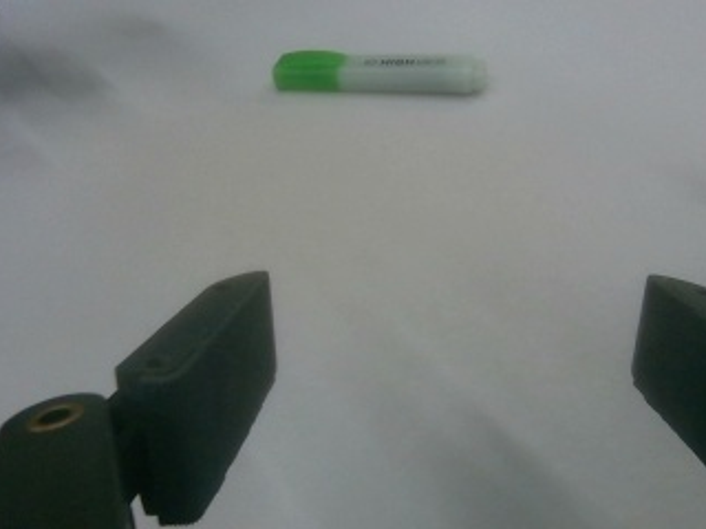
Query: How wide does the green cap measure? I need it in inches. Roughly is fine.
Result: 1
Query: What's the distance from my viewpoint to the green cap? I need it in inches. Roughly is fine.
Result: 11
